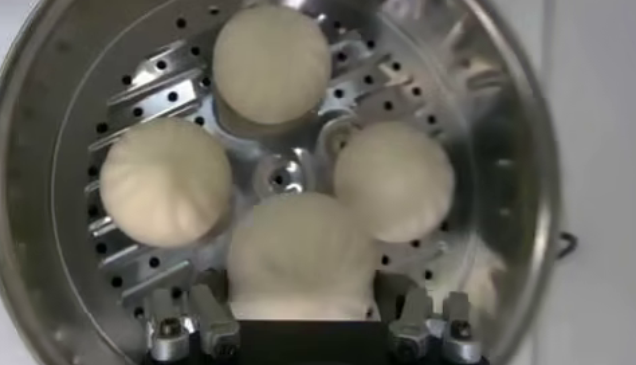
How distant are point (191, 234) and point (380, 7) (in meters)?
0.199

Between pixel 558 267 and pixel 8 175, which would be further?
pixel 558 267

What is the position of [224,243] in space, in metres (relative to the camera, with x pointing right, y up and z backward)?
(-0.061, -0.039, -0.281)

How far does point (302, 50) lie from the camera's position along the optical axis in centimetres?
26.4

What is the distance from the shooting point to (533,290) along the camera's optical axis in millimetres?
243

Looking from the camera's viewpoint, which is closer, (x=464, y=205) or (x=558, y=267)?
(x=464, y=205)

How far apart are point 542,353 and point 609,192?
187 mm

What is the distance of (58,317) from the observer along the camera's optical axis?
21.8 centimetres

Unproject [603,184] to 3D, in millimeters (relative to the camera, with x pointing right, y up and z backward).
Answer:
(305, -2, -499)

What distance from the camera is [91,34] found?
0.839 ft

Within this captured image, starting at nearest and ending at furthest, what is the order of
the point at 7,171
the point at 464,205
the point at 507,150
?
the point at 7,171 → the point at 507,150 → the point at 464,205

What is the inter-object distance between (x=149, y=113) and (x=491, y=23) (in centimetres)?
21.7

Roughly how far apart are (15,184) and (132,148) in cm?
6.1

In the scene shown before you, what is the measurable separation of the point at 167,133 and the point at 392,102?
0.512 ft

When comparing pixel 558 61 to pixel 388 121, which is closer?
pixel 388 121

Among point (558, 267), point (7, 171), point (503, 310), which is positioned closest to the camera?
point (7, 171)

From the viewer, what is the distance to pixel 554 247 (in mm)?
248

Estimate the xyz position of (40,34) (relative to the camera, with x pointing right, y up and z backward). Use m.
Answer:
(-0.142, 0.076, -0.211)

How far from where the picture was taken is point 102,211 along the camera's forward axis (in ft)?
0.883

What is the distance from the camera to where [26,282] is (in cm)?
19.7

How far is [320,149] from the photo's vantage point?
0.983 ft

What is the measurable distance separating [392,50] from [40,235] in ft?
0.836

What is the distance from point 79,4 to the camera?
22.5 centimetres
